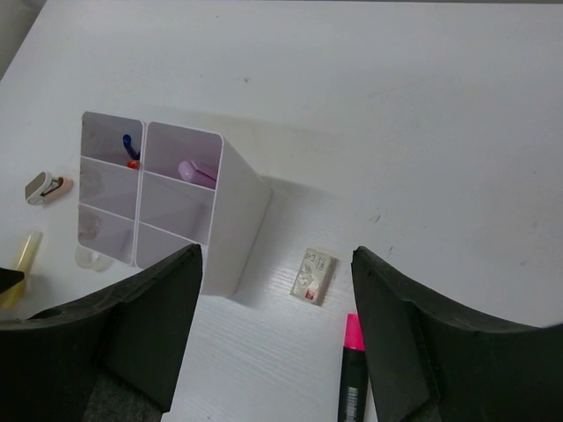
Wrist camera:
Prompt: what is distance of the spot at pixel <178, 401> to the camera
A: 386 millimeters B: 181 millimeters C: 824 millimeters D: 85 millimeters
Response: A

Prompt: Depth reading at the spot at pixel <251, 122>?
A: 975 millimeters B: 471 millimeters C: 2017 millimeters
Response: B

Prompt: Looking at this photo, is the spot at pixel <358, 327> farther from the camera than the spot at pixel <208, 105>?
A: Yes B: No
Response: B

